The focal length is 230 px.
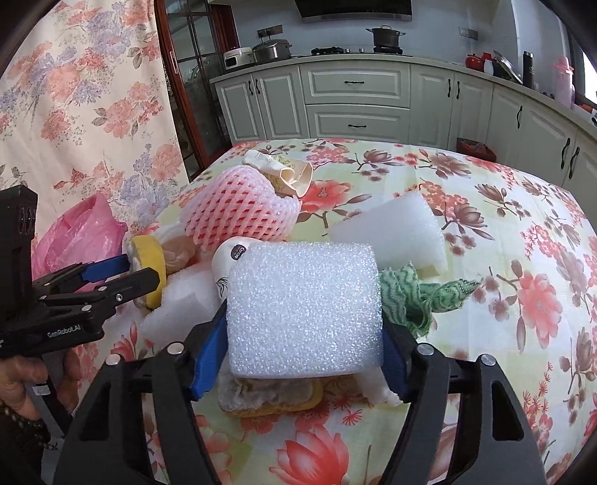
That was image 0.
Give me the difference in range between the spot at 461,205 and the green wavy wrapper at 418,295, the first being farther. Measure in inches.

4.8 in.

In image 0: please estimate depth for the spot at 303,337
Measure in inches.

3.6 in.

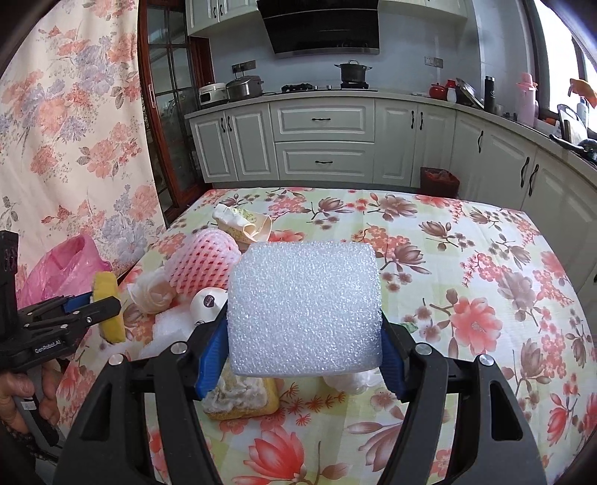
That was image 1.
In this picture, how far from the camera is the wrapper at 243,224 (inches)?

12.4 in.

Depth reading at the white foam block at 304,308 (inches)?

3.7 in.

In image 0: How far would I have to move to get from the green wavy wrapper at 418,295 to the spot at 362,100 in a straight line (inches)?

62.3 in.

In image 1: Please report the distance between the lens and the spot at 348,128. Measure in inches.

56.0 in.

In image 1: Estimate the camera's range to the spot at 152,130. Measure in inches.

56.0 in.

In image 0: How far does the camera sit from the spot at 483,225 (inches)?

8.2 in.

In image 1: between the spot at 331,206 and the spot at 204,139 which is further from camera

The spot at 204,139.

